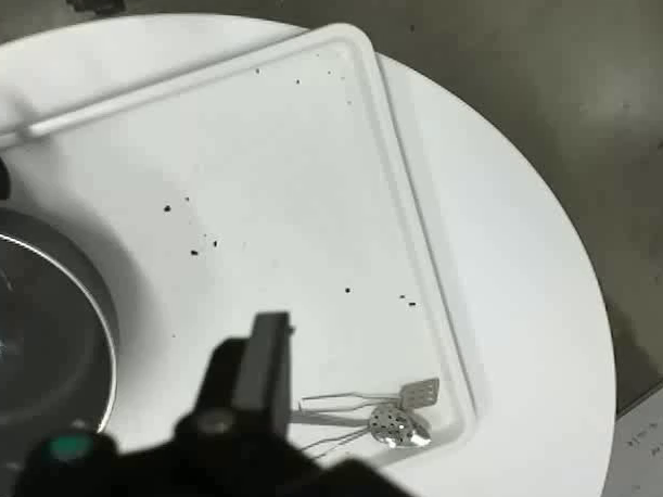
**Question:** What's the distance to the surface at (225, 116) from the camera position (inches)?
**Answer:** Roughly 28.2 inches from the viewpoint.

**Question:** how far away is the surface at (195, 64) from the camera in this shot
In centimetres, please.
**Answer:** 70.3 centimetres, roughly.

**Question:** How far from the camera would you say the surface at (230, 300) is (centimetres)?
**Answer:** 76.7 centimetres or so.

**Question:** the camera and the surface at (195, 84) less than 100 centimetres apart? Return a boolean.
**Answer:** true

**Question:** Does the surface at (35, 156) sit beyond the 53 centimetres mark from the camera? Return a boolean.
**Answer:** true

